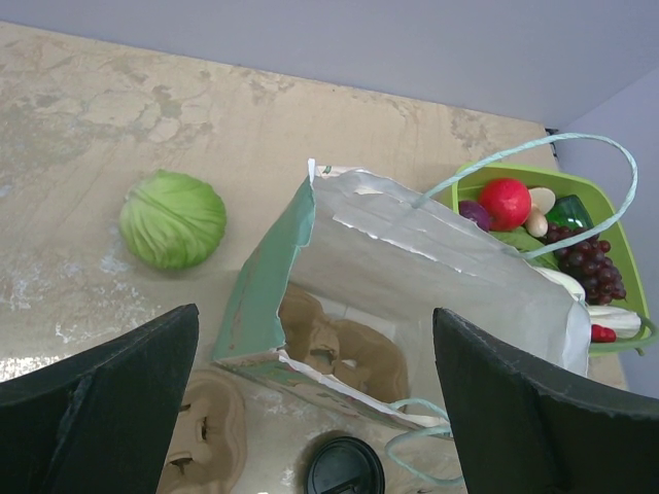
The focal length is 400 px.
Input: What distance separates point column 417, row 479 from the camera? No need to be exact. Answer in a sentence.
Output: Point column 417, row 479 is at a depth of 0.47 m.
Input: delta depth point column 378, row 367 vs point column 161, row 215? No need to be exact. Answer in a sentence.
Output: From the camera, point column 378, row 367 is more distant than point column 161, row 215 by 0.09 m.
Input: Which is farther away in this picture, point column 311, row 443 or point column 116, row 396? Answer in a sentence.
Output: Between point column 311, row 443 and point column 116, row 396, the more distant from the lens is point column 311, row 443.
